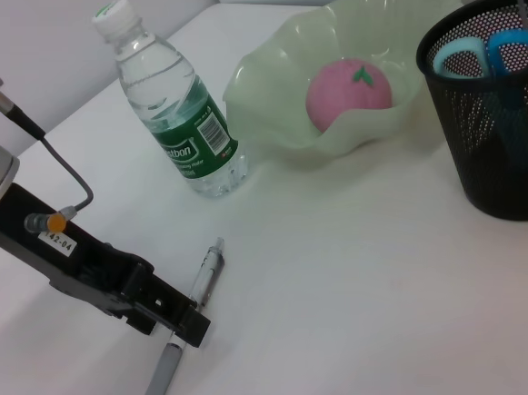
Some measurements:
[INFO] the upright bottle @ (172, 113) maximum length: 0.180 m.
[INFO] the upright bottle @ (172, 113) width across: 0.058 m.
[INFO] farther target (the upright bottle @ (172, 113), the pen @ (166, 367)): The upright bottle.
